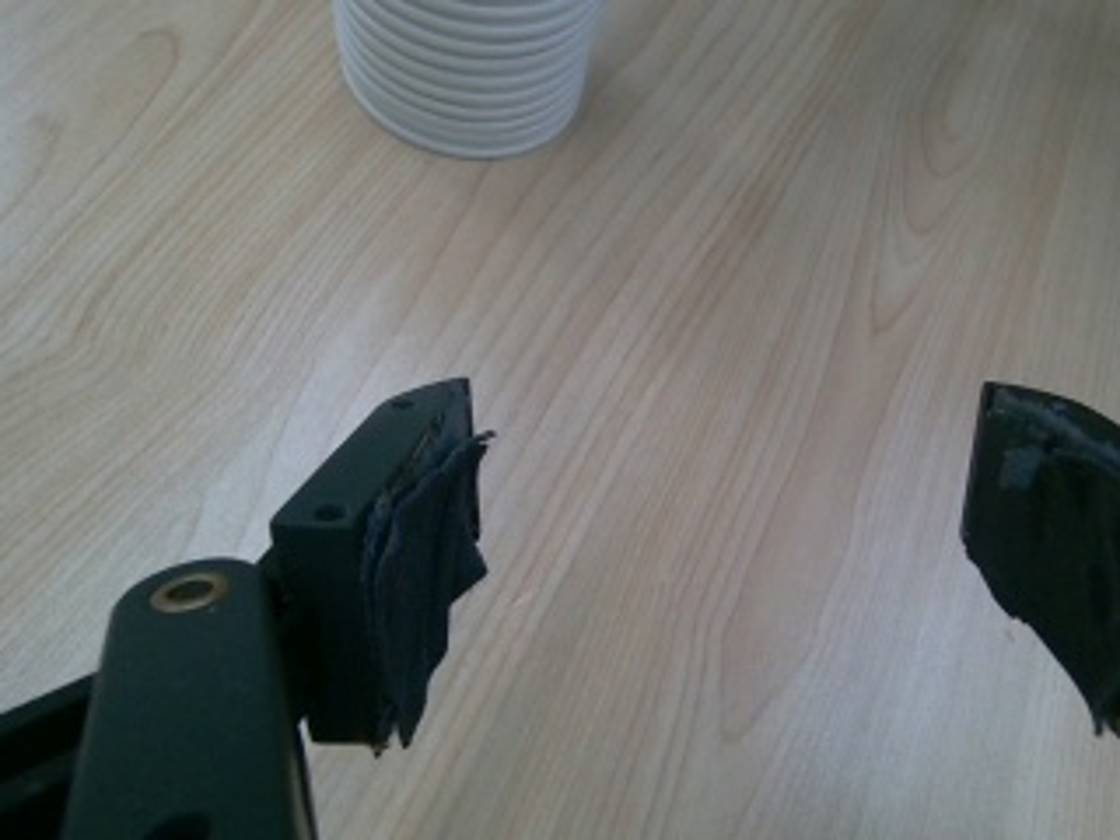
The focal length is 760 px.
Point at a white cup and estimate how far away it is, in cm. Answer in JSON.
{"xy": [463, 68], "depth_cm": 19.3}
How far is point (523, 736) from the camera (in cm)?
16.4
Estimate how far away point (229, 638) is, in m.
0.063
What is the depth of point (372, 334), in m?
0.193
